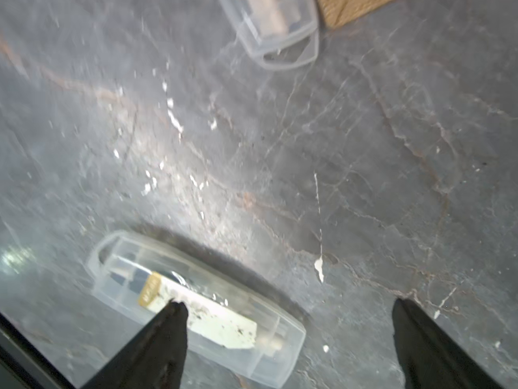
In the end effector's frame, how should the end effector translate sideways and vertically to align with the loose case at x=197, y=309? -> Move the gripper 0.056 m left and 0.055 m down.
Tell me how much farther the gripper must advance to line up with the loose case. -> 0.042 m or so.
